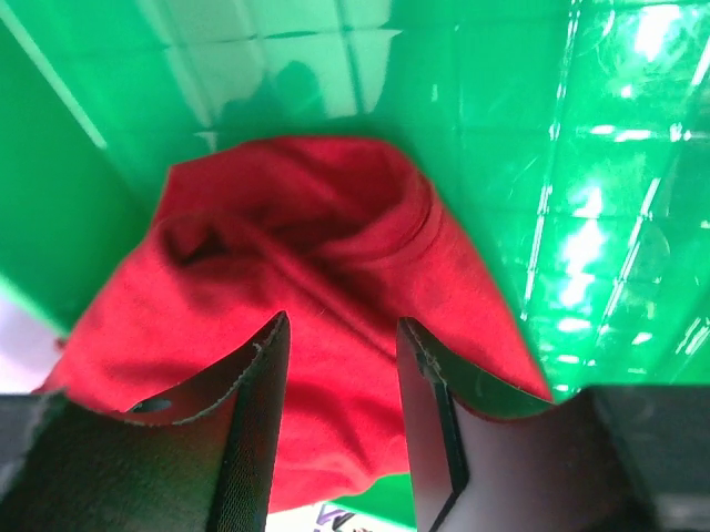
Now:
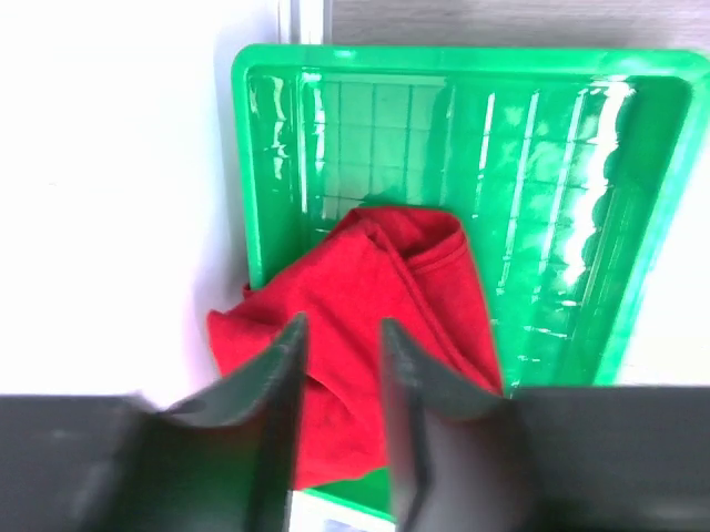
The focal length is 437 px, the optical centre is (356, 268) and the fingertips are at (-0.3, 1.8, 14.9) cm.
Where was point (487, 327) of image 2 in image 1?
[508, 334]
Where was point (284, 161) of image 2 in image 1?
out of view
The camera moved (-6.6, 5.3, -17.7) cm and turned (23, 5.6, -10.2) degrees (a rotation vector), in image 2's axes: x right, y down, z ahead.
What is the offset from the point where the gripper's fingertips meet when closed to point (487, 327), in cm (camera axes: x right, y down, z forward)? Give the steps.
Match in image 1: (508, 334)
Lens distortion: small
Corrected for the turn = (508, 334) rotated by (-23, -5.6, 10.2) degrees = (450, 558)
Shift in y = 558 - 327 = 231 px
Pixels from centre = 558 - 268 = 290 px
Depth = (focal length · move down - pixels from centre · move ahead) / shift = (437 · 5.3 - 290 · (-17.7)) / 231 = (2316.1 - (-5133)) / 231 = 7449.1 / 231 = 32.2 cm
Right of the camera = (x - centre x) · depth / focal length = (487 - 356) · 32.2 / 437 = 9.7 cm
Down from the camera = (y - centre y) · depth / focal length = (327 - 268) · 32.2 / 437 = 4.3 cm
From the fingertips = (right, down, depth) - fingertips = (9.7, 4.3, 32.2) - (-0.3, 1.8, 14.9) = (10.0, 2.5, 17.3) cm
Would the fingertips close on that exact spot? no
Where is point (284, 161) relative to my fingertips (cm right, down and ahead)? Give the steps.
Match in image 1: out of view, so can't triangulate
Depth by eye ≈ 31.0 cm
Right of the camera = (x - centre x) · depth / focal length = (284 - 356) · 31.0 / 437 = -5.1 cm
Down from the camera = (y - centre y) · depth / focal length = (161 - 268) · 31.0 / 437 = -7.6 cm
From the fingertips = (right, down, depth) - fingertips = (-5.1, -7.6, 31.0) - (-0.3, 1.8, 14.9) = (-4.8, -9.4, 16.1) cm
Would the fingertips close on that exact spot? no
